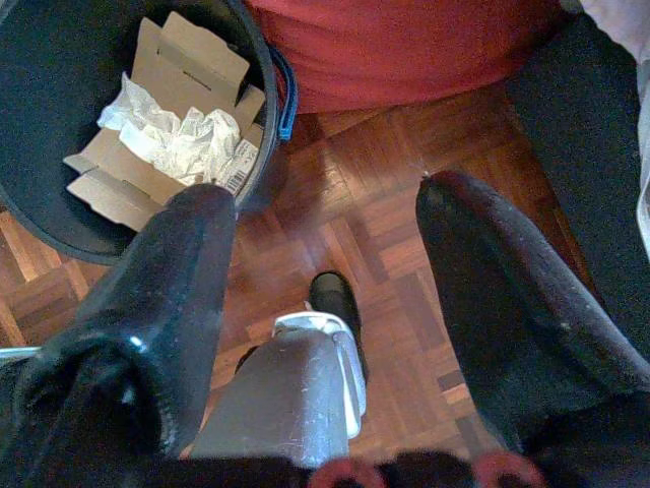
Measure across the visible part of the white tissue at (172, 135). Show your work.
True span ~ 17.7 cm
Edge pixels: (104, 109), (232, 158)
Apparent span = sqrt((232 - 104)**2 + (158 - 109)**2) = 137 px
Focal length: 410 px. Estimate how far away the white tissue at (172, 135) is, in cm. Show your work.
Distance from the camera = focal length * true span / apparent span = 410 * 17.7 / 137 = 53.0 cm
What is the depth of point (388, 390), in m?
0.647
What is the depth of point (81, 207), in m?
0.454
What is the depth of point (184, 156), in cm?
51.5
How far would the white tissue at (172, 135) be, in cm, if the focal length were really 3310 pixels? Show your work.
Distance from the camera = focal length * true span / apparent span = 3310 * 17.7 / 137 = 427.6 cm
